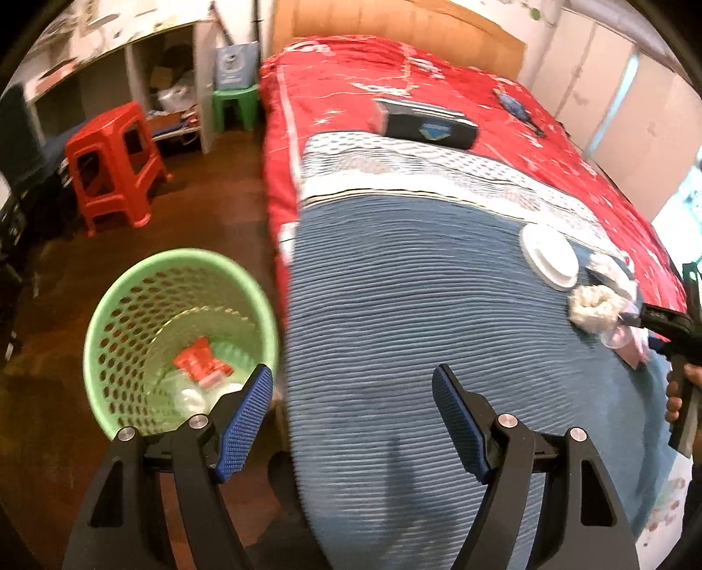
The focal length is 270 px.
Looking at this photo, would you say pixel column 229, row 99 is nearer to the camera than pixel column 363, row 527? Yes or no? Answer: No
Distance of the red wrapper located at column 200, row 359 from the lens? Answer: 43.9cm
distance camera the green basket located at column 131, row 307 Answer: 29.9cm
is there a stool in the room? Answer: yes, there's a red plastic stool on the left, near the shelves.
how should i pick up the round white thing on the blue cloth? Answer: grip it gently by its opposite edges and lift straight up so you don't drag the cloth along.
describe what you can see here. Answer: this looks like a bedroom with a dark, shiny floor and a bed covered in red patterned fabric and a ribbed blue cloth. a few items are lying on the bed, including a round white object and some crumpled stuff, and a green basket sits on the floor beside it. there are shelves and plastic stools further back, and gripper fingers show in the foreground.
